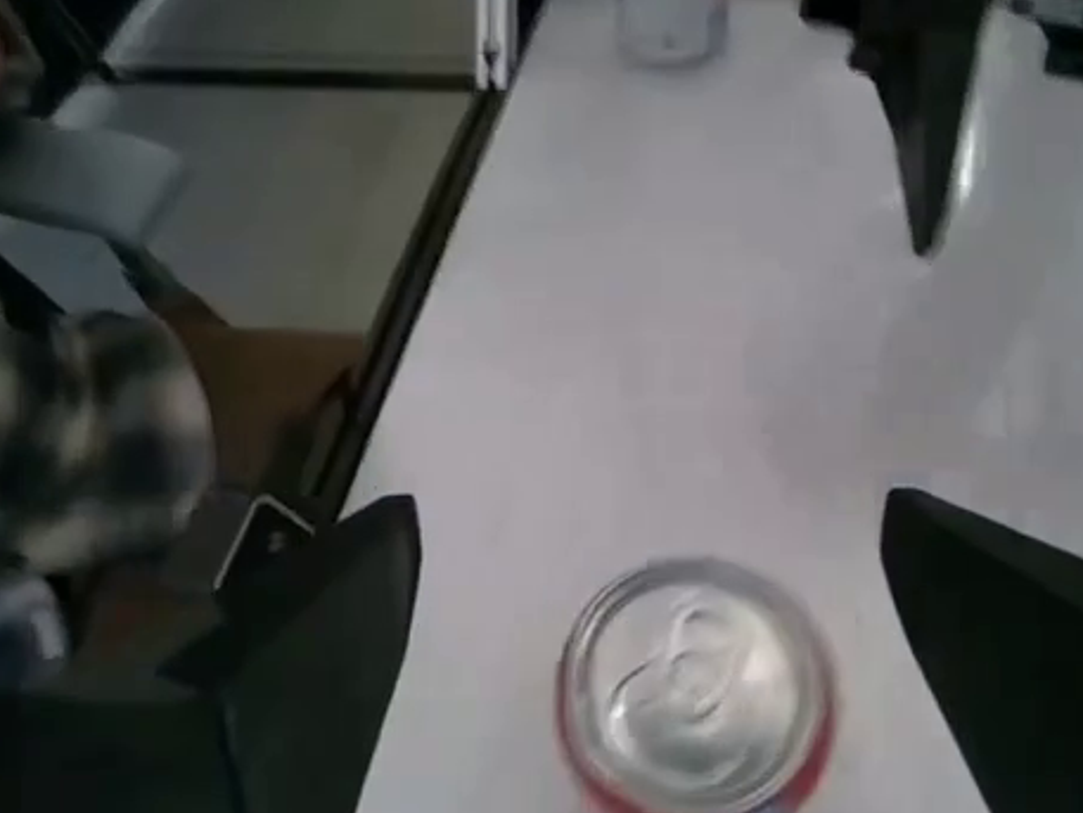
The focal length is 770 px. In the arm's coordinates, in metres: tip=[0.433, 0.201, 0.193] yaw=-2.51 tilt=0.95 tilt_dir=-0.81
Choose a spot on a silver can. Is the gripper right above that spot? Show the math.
Silver can: at (693, 39)
Going straight down, the gripper lands at: (695, 664)
Error right in the image ~ 0.021 m
Error up in the image ~ 0.377 m
Image right, in the arm's axes = (cos(yaw), sin(yaw)) = (cos(-2.51), sin(-2.51)) = (-0.807, -0.590)
Image up, in the arm's axes = (-sin(yaw), cos(yaw)) = (0.590, -0.807)
Move = error right * image right + error up * image up = 0.021 * (-0.807, -0.590) + 0.377 * (0.590, -0.807) = (0.205, -0.317) m
Goal = tip + move = (0.433, 0.201) + (0.205, -0.317) = (0.638, -0.116) m
Distance to move = sqrt(0.205**2 + (-0.317)**2) = 0.378 m
Lined up (within 0.02 m)? 0.378 >= 0.02, so no
